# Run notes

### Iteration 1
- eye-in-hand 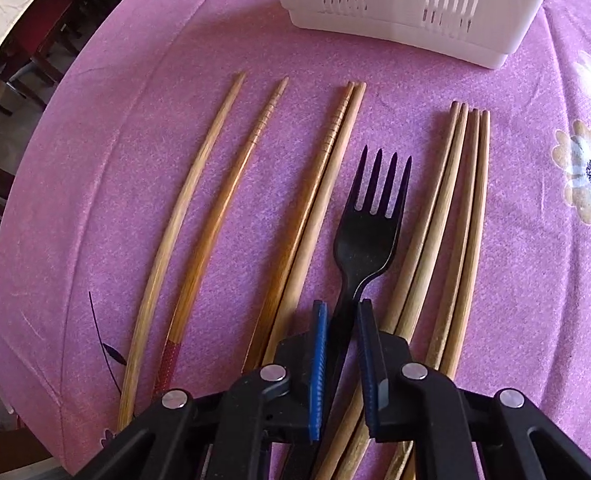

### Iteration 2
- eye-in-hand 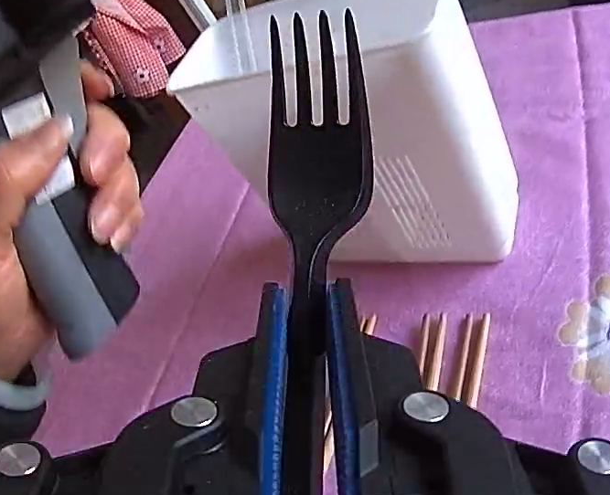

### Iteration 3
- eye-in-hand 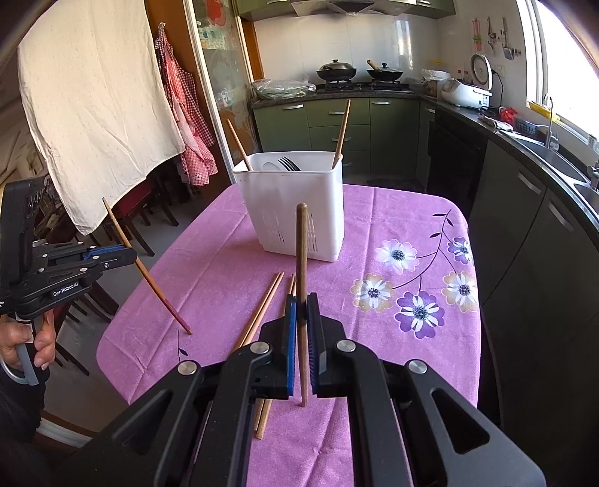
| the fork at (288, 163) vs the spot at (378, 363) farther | The fork at (288, 163). |
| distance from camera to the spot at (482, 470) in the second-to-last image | 70 mm. |
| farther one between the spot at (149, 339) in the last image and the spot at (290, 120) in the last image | The spot at (290, 120) in the last image. |
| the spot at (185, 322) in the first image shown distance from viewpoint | 142 mm. |
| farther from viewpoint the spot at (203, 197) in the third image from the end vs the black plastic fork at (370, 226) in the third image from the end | The spot at (203, 197) in the third image from the end. |
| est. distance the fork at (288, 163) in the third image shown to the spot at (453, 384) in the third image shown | 367 mm. |
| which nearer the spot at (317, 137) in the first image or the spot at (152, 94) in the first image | The spot at (317, 137) in the first image. |
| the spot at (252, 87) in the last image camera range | 1497 mm. |
